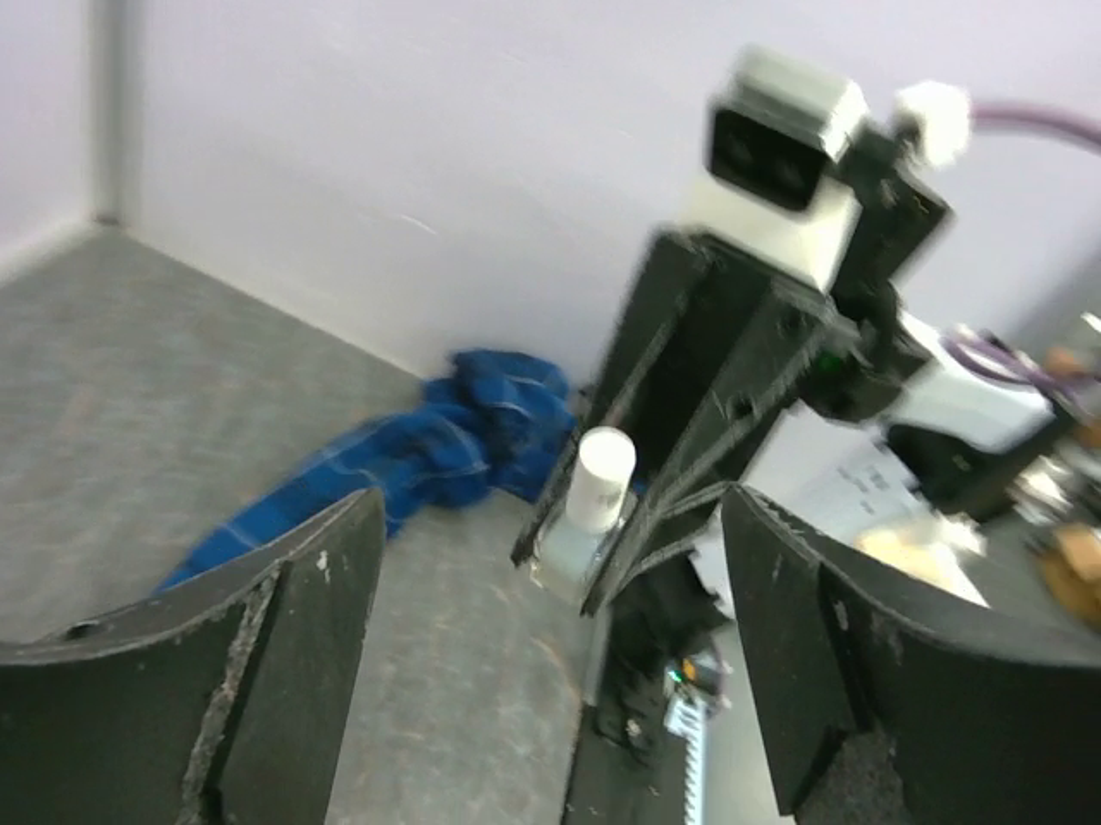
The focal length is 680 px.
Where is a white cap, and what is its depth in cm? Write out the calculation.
Position in the image: (602, 471)
Edges: (574, 473), (629, 487)
Apparent size = sqrt((629 - 574)**2 + (487 - 473)**2) = 57 px
Real size ~ 1.6 cm
Distance from the camera = focal length * real size / apparent size = 680 * 1.6 / 57 = 19.1 cm
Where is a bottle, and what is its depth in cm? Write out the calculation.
Position in the image: (572, 542)
Edges: (564, 503), (617, 525)
Apparent size = sqrt((617 - 564)**2 + (525 - 503)**2) = 57 px
Real size ~ 1.7 cm
Distance from the camera = focal length * real size / apparent size = 680 * 1.7 / 57 = 20.3 cm
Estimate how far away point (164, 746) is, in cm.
6.7
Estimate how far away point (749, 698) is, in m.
0.72
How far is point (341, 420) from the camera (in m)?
0.75
